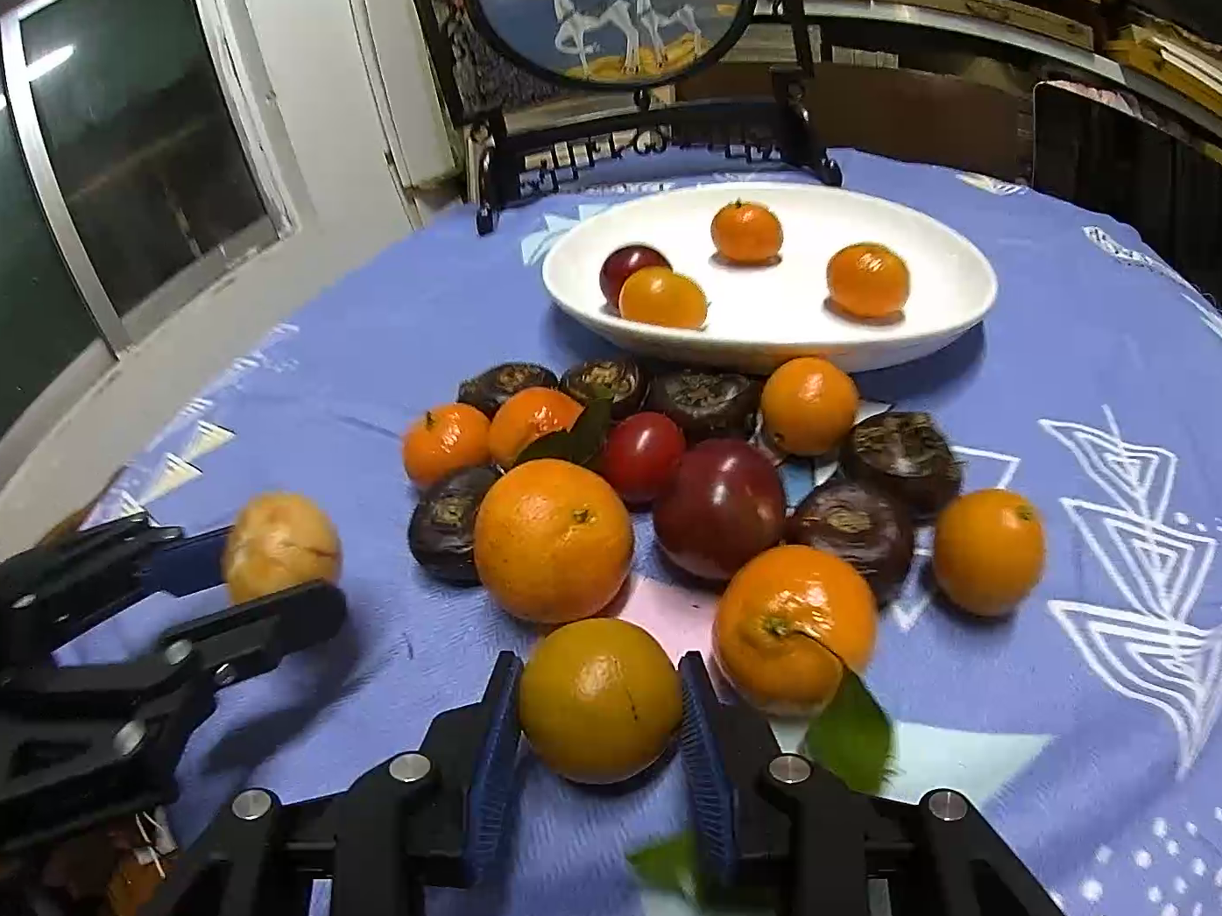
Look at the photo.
With zero at the image's left edge, would a horizontal ruler reading at the loose green leaf exceed one at the small orange seen at x=600, y=699?
yes

Looking from the camera, where would a wedge on the loose green leaf stop it from drifting sideways into the small orange seen at x=600, y=699, right or left?
left

